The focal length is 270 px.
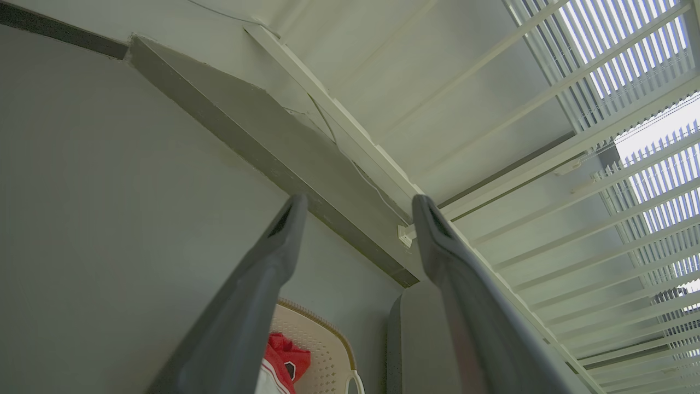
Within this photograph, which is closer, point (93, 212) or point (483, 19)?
point (93, 212)

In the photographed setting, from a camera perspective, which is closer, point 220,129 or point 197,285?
point 197,285

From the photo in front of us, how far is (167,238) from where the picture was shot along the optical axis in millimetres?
478

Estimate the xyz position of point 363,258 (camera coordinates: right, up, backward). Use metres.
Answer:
(0.052, -0.238, -0.898)

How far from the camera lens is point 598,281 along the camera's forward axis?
1.048 meters

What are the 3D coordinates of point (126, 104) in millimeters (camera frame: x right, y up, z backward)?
(-474, 178, -552)

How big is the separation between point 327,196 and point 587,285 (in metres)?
1.160

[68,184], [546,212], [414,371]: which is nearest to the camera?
[68,184]

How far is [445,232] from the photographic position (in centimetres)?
8.5

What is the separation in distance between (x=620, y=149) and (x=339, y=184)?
86.8cm

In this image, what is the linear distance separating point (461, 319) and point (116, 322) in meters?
0.496

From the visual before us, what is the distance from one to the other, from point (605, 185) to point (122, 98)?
1332mm

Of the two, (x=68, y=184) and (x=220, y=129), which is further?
(x=220, y=129)

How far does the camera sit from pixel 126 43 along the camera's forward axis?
0.575m

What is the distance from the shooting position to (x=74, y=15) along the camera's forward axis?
1.594ft

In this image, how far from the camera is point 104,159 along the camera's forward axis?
1.527 feet

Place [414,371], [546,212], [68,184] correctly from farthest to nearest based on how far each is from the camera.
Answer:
[546,212]
[414,371]
[68,184]

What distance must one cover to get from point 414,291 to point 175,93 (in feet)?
2.639

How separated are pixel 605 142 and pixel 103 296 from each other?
123.4 centimetres

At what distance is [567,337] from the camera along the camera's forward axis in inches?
48.51

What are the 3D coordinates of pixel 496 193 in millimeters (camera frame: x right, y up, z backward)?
(486, -22, -864)

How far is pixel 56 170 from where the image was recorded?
0.400 m

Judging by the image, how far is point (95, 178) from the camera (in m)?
0.439
